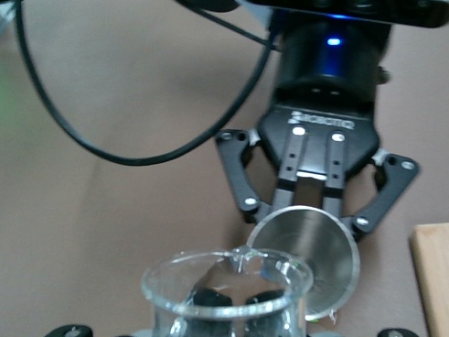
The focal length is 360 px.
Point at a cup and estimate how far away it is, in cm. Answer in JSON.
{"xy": [229, 332], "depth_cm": 10.6}
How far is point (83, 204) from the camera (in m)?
0.371
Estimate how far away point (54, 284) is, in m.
0.327
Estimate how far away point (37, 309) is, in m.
0.316
